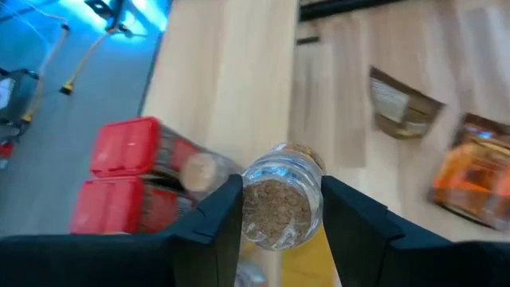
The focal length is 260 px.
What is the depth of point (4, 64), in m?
2.90
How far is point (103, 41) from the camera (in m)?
2.27
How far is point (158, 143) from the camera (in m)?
0.20
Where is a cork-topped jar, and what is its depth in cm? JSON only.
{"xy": [282, 208], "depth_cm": 9.9}
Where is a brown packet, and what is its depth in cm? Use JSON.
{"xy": [406, 111], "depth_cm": 27.9}
